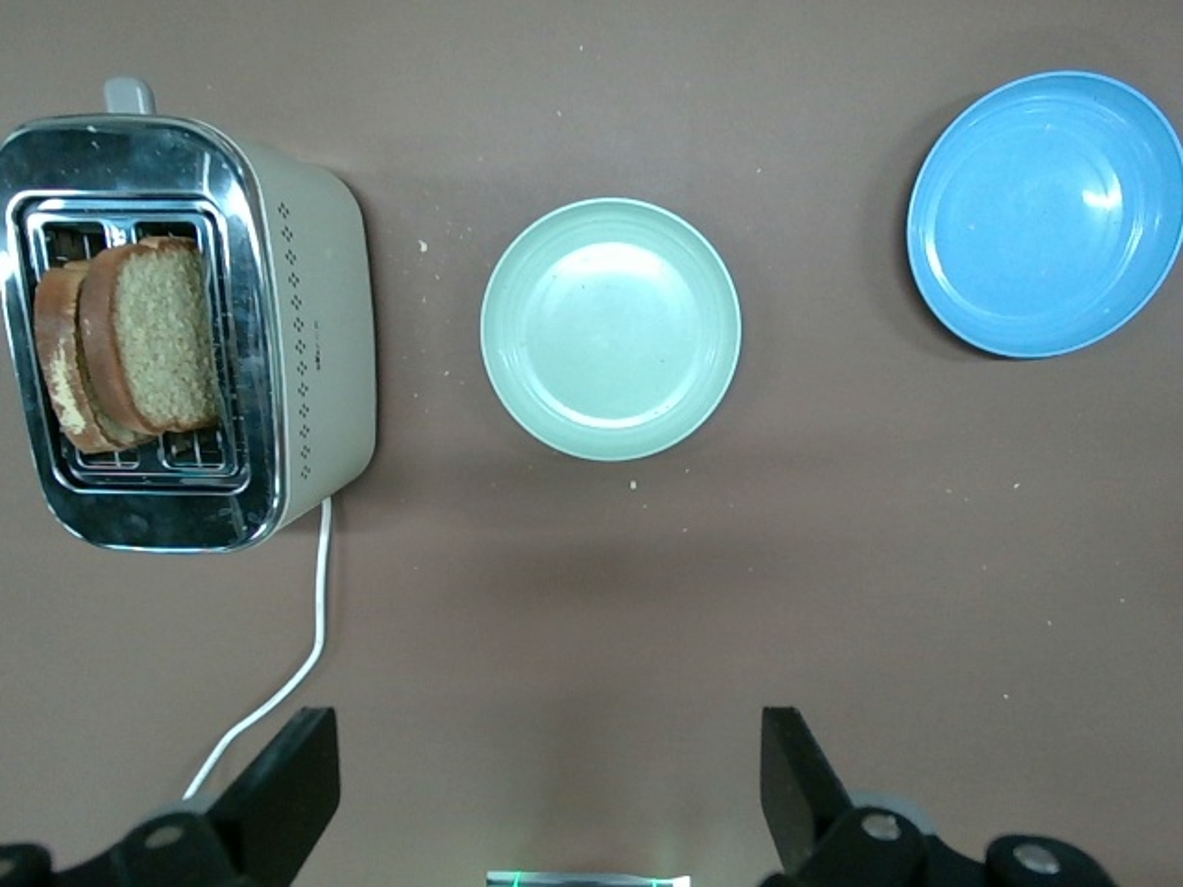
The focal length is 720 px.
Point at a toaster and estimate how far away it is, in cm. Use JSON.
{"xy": [93, 183], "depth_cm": 38.3}
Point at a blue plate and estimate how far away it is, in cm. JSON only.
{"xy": [1045, 213], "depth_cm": 52.6}
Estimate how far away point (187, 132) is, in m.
0.376
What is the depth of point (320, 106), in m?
0.541
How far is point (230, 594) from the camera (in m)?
0.636
